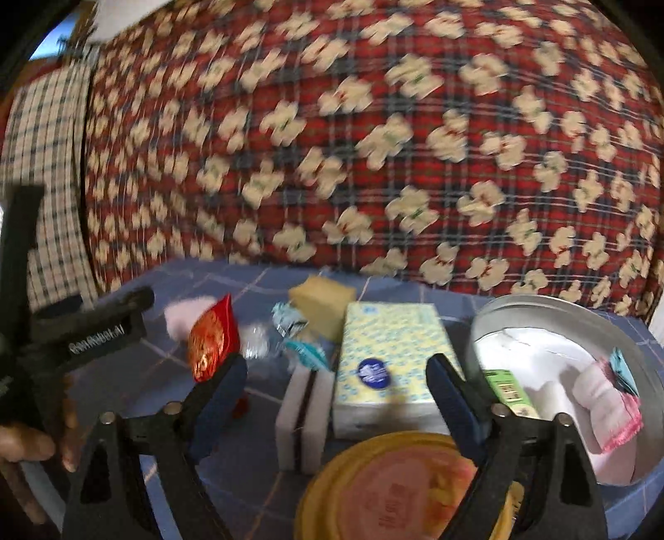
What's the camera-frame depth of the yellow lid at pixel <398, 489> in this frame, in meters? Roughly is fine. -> Approximately 0.08 m.
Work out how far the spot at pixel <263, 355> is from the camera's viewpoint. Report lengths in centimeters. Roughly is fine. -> I'd estimate 25 cm.
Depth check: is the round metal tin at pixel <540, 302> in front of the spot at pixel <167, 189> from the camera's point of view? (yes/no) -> yes
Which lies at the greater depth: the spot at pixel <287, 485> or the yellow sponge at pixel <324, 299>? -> The more distant is the yellow sponge at pixel <324, 299>.
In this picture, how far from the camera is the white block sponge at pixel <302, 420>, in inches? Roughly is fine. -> I'd say 5 in.
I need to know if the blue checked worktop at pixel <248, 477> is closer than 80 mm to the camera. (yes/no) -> no
